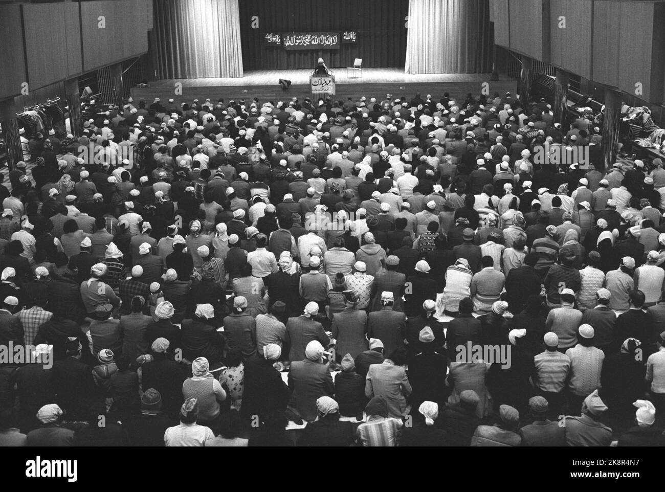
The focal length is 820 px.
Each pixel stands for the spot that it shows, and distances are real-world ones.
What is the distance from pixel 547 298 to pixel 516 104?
11.6 meters

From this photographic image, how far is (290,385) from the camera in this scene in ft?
25.9

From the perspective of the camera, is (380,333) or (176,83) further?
(176,83)

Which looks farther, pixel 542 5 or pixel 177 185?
pixel 542 5

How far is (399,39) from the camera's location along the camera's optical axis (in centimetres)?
3297

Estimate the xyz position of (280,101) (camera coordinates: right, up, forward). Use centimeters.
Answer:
(-166, 464, 2638)

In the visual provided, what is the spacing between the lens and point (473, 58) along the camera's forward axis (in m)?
31.0

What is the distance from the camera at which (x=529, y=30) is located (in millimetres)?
21703

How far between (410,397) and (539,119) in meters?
12.7

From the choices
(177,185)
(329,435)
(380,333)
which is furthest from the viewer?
(177,185)

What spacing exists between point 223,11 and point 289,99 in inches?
273

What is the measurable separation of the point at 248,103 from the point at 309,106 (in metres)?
5.73

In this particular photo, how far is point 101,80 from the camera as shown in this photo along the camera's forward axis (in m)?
27.0

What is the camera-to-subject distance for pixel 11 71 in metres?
14.5

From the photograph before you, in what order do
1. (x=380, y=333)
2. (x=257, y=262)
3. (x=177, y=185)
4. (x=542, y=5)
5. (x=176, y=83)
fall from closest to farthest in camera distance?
(x=380, y=333)
(x=257, y=262)
(x=177, y=185)
(x=542, y=5)
(x=176, y=83)

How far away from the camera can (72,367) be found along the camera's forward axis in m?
7.58

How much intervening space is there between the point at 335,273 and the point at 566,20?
10877mm

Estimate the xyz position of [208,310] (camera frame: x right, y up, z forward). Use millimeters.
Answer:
(-1313, -679, 8727)

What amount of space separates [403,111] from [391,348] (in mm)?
12015

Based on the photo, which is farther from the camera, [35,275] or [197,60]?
[197,60]

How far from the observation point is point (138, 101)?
27.0m

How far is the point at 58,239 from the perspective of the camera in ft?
37.3

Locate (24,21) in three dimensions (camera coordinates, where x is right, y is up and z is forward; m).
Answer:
(-5.63, 4.10, 15.09)
